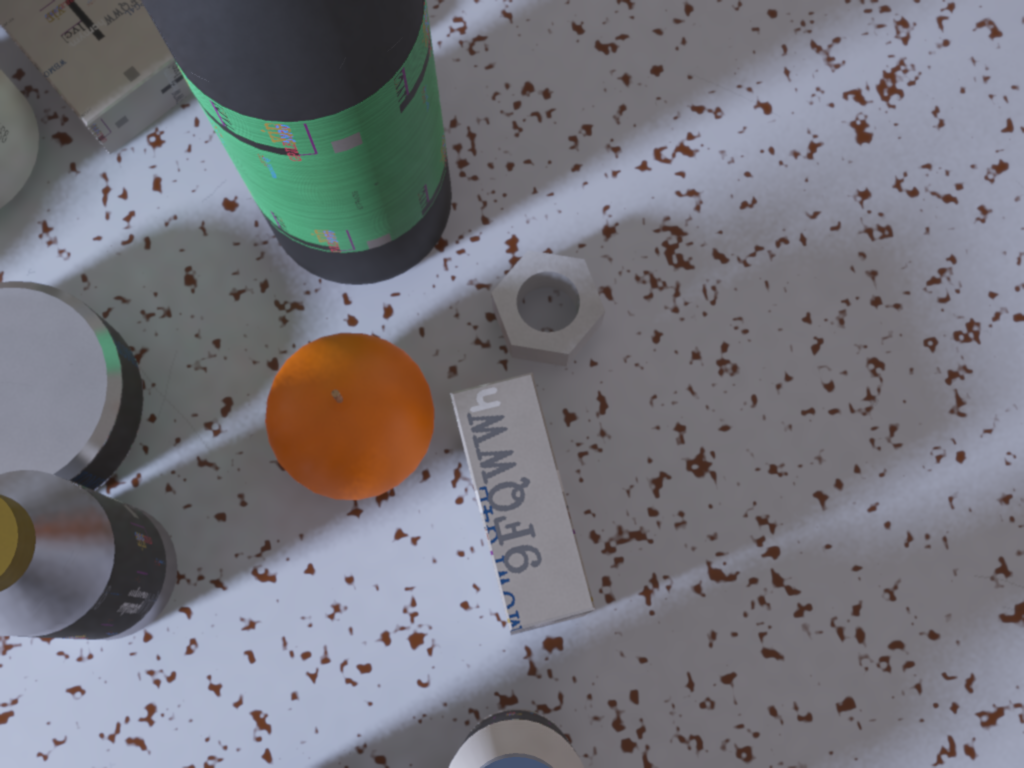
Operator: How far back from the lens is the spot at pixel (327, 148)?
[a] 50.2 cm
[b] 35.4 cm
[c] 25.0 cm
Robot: b
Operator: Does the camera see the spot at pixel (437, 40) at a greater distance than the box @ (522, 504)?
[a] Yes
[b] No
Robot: a
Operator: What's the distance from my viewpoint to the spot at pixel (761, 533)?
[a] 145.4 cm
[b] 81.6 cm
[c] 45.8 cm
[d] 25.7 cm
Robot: c
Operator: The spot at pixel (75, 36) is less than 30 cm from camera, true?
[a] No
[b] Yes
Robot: a
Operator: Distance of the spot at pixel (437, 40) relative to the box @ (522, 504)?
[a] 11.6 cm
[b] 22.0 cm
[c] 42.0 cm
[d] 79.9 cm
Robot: b
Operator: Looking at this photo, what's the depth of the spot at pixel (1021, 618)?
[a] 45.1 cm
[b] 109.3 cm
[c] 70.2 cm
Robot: a
